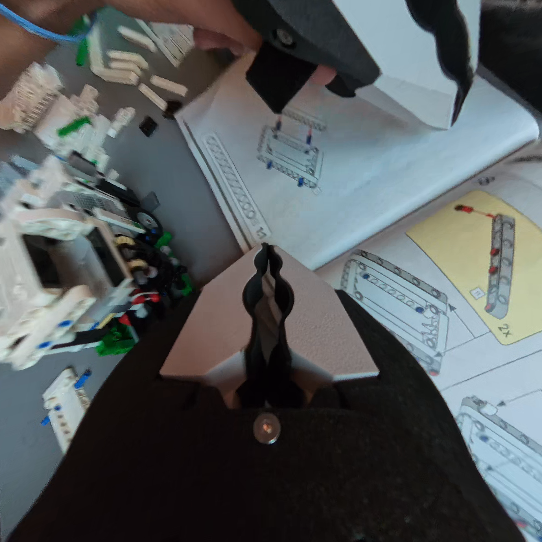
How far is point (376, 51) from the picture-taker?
7.9 cm

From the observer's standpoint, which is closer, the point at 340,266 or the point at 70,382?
the point at 340,266

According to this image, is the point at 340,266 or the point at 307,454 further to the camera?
the point at 340,266

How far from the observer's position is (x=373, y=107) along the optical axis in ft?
0.493

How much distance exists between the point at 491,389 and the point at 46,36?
30.4cm

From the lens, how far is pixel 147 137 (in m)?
0.227

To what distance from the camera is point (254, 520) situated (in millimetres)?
38

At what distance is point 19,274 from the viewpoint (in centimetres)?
10.5

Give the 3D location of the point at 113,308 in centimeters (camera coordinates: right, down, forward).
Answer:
(-9.4, 2.3, 13.7)

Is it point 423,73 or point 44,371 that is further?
point 44,371

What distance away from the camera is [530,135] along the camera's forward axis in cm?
12.0

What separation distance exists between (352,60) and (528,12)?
4.65 inches

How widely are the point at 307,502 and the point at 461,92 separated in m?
0.157

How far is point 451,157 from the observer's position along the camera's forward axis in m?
0.127

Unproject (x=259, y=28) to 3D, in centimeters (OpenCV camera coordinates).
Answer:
(-0.4, -7.7, 7.2)

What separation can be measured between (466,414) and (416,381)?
9.6 centimetres

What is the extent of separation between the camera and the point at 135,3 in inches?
3.85
